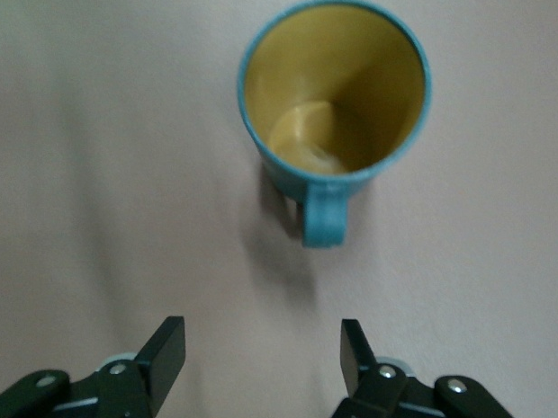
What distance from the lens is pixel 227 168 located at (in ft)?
0.791

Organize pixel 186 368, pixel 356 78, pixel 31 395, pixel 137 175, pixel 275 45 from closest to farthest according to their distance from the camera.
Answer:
pixel 31 395, pixel 275 45, pixel 356 78, pixel 186 368, pixel 137 175

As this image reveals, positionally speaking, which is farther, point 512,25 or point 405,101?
point 512,25

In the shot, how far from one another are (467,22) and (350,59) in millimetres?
128

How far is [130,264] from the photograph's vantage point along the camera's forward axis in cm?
23.4

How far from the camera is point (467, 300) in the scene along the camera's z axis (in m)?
0.221

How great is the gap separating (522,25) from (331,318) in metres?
0.248

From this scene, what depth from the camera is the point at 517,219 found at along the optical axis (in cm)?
22.7

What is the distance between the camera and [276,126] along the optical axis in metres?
0.240

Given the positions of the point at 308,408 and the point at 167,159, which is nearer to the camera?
the point at 308,408

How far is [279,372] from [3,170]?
23.7cm

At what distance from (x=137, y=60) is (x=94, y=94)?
1.55 inches

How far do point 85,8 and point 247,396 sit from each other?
302 millimetres

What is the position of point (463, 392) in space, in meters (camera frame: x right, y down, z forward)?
(0.053, 0.053, 0.098)

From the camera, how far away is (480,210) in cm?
22.9

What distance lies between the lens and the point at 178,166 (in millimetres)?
243

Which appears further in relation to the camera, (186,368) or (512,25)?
(512,25)

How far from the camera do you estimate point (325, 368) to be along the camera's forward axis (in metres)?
0.219

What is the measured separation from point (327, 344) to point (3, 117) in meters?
0.278

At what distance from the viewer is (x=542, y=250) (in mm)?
223

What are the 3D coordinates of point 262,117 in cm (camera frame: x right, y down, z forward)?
(-0.9, -5.2, 19.6)

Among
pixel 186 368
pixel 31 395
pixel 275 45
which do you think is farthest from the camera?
pixel 186 368

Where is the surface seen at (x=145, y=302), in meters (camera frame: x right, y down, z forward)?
(-0.088, 0.062, 0.230)
